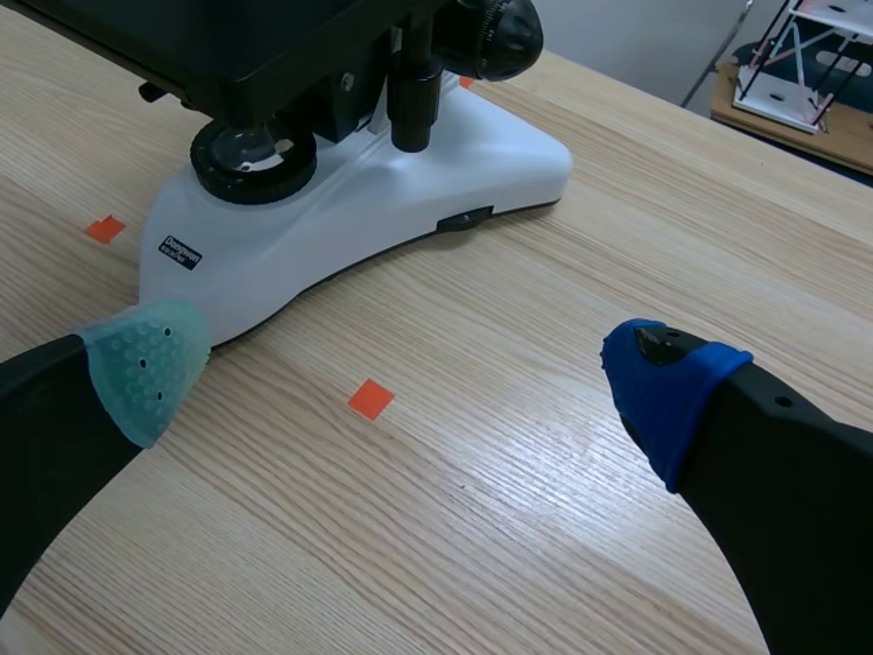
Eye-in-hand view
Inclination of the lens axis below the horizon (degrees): 58°
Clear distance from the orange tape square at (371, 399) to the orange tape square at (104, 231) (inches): 7.7 inches
